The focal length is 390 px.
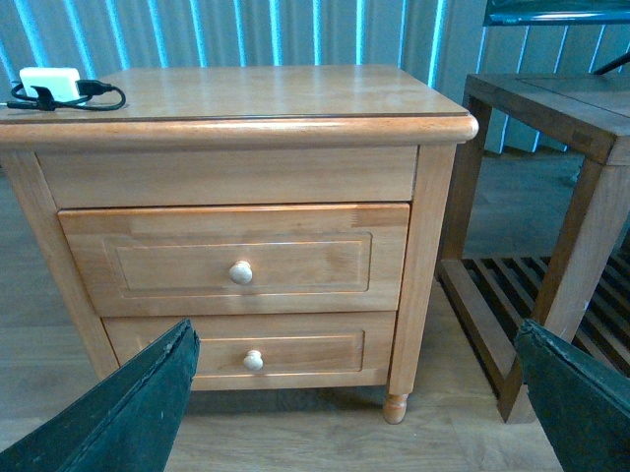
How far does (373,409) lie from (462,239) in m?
0.459

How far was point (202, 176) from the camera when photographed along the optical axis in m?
0.373

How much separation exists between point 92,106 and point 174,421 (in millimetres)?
385

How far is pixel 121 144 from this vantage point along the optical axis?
1.118 ft

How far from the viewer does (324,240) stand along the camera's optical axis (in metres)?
0.425

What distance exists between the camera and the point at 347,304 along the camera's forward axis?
47.4 cm

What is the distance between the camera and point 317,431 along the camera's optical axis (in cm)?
62.2

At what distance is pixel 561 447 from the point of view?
3.31 inches

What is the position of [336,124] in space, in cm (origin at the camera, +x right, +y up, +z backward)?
(1.9, 10.5, -35.1)

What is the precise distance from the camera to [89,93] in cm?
39.8

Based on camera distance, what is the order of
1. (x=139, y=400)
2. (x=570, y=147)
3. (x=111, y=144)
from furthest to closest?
(x=570, y=147) → (x=111, y=144) → (x=139, y=400)

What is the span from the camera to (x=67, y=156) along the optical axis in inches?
13.91

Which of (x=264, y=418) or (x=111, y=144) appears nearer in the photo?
(x=111, y=144)

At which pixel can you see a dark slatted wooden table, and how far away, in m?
(551, 109), 0.501 m

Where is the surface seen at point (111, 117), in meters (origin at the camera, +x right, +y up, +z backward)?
(-0.181, 0.110, -0.346)

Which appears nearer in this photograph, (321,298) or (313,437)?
(321,298)

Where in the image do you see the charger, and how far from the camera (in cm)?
(49, 83), 37.9 cm

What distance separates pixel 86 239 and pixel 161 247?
7.6 centimetres

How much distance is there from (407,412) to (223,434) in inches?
11.79
